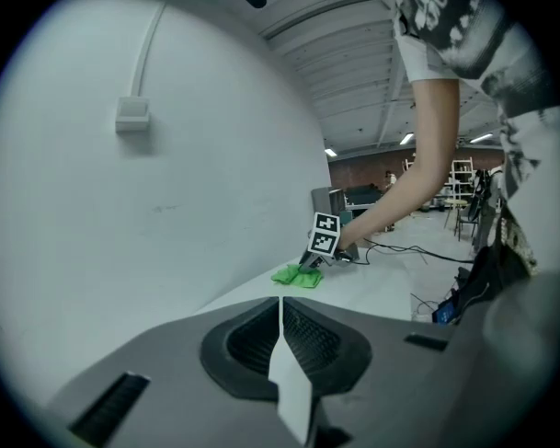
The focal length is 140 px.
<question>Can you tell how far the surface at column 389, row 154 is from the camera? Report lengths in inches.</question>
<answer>167.4 inches.</answer>
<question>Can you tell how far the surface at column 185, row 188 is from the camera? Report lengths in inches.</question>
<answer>13.8 inches.</answer>
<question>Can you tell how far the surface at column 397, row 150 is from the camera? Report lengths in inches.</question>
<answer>161.4 inches.</answer>
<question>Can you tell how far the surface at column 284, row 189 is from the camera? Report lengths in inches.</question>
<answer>31.6 inches.</answer>
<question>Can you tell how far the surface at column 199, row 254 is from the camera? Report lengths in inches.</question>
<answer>14.9 inches.</answer>
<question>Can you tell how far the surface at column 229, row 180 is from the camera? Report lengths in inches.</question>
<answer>19.1 inches.</answer>
